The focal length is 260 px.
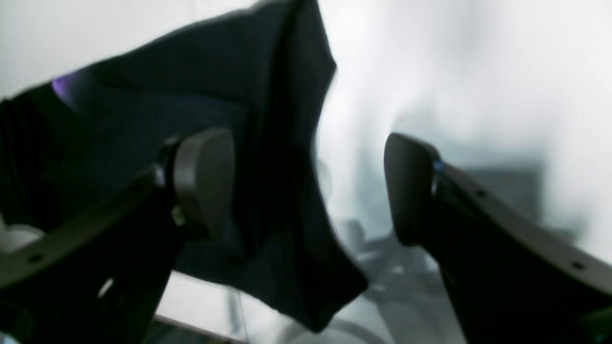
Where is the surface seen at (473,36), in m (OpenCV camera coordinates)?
(0.088, -0.072, 0.138)

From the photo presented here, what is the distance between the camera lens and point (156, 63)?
0.186 metres

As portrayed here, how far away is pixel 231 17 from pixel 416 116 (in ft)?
0.436

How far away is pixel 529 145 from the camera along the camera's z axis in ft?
0.454

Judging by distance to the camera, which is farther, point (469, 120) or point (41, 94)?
point (41, 94)

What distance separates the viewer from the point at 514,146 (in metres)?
0.141

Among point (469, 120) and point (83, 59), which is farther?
point (83, 59)

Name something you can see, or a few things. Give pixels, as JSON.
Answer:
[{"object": "black T-shirt", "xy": [267, 158]}]

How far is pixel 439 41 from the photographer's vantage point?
0.143m

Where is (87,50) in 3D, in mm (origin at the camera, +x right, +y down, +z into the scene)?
(-186, -104, 220)

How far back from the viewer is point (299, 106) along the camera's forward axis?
0.166 metres

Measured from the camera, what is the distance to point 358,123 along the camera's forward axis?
16.8 centimetres

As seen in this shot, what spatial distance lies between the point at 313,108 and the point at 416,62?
6.5 cm

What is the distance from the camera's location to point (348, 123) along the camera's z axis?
0.557 feet

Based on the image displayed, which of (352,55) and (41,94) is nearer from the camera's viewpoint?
(352,55)

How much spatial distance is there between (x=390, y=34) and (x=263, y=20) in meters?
0.077

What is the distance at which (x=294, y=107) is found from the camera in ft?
0.540

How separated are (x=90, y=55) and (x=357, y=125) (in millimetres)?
232
